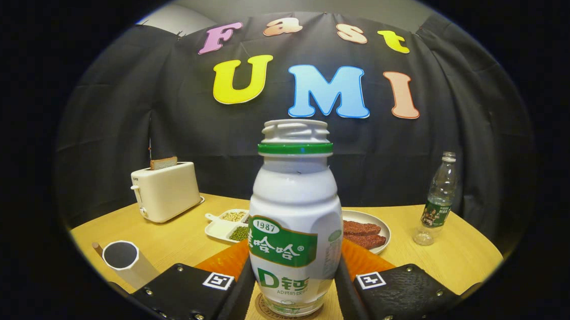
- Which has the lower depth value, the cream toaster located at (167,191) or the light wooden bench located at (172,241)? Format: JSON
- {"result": "light wooden bench"}
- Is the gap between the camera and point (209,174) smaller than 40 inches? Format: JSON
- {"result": true}
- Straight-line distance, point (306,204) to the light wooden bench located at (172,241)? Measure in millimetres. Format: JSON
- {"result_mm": 407}
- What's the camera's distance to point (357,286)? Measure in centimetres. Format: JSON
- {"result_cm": 5.4}
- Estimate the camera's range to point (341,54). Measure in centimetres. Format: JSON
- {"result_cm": 62.3}
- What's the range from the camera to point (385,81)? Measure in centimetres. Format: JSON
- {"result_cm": 59.5}
